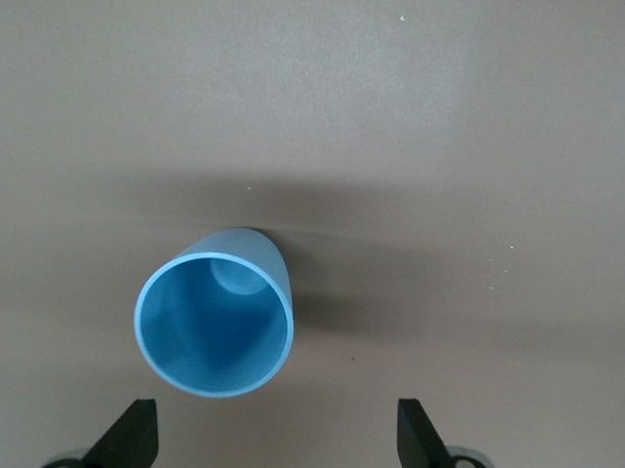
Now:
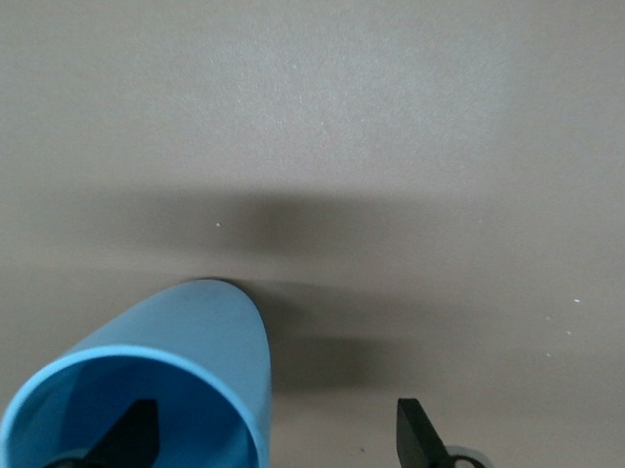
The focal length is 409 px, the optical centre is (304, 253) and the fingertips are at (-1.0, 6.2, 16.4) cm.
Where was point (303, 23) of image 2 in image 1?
[313, 40]
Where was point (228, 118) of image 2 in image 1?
[257, 111]
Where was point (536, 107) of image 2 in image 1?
[481, 104]
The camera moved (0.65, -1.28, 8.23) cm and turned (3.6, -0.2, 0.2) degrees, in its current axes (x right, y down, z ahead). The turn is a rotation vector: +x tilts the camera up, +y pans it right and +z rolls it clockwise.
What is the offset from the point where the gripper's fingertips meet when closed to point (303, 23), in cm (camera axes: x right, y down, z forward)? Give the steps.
Same point in image 1: (313, 40)
Lens distortion: small
Without the rotation = (313, 40) rotated by (-3.6, 0.2, -0.2) degrees = (313, 72)
Disparity in y = 72 - 23 = 49 px
Pixels from centre = 72 - 253 = -181 px
Depth = (focal length × move down - pixels from centre × move ahead) / disparity = (409 × (-1.28) - (-181) × 8.23) / 49 = (-523.52 - (-1489.63)) / 49 = 966.11 / 49 = 19.7 cm
Right of the camera = (x - centre x) × depth / focal length = (303 - 304) × 19.7 / 409 = 0.0 cm
Down from the camera = (y - centre y) × depth / focal length = (23 - 253) × 19.7 / 409 = -11.1 cm
From the fingertips = (right, down, depth) - fingertips = (0.0, -11.1, 19.7) - (-1.0, 6.2, 16.4) = (1.0, -17.3, 3.3) cm
If I closed now, would that point be between the fingertips? no
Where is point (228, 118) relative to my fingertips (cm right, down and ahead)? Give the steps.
Same point in image 1: (257, 111)
Lens distortion: small
Without the rotation = (257, 111) rotated by (-3.6, 0.2, -0.2) degrees = (259, 139)
Disparity in x = 259 - 228 = 31 px
Pixels from centre = 259 - 304 = -45 px
Depth = (focal length × move right - pixels from centre × move ahead) / disparity = (409 × 0.65 - (-45) × 8.23) / 31 = (265.85 - (-370.35)) / 31 = 636.2 / 31 = 20.5 cm
Right of the camera = (x - centre x) × depth / focal length = (228 - 304) × 20.5 / 409 = -3.8 cm
Down from the camera = (y - centre y) × depth / focal length = (118 - 253) × 20.5 / 409 = -6.8 cm
From the fingertips = (right, down, depth) - fingertips = (-3.8, -6.8, 20.5) - (-1.0, 6.2, 16.4) = (-2.8, -13.0, 4.1) cm
If I closed now, would that point be between the fingertips? no
